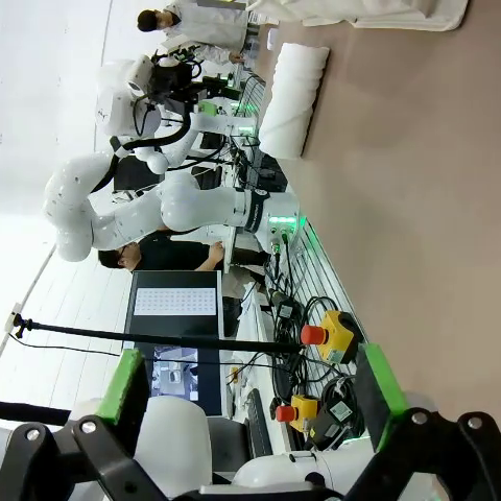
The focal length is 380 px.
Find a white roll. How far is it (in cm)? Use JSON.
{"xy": [293, 86], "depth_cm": 59.7}
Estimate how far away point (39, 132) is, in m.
4.197
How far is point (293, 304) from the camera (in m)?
1.033
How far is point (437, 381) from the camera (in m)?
0.273
